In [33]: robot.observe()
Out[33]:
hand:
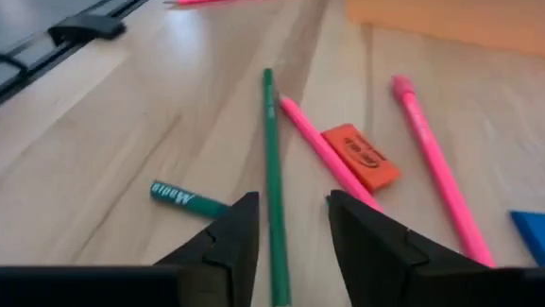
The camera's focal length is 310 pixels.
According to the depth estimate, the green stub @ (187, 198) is 14.4 centimeters from the camera.
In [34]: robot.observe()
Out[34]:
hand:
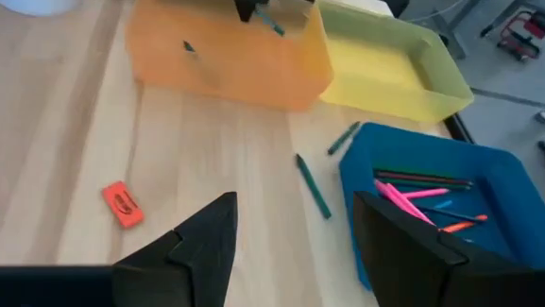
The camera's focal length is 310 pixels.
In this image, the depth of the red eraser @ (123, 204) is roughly 28.1 centimeters.
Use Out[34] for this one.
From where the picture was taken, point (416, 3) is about 308.2 centimeters away.
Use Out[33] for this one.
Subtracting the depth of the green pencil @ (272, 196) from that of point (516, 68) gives 10.2 centimeters.
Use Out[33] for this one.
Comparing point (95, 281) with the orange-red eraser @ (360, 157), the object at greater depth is the orange-red eraser @ (360, 157).
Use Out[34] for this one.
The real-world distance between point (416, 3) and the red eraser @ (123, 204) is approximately 357.7 centimeters.
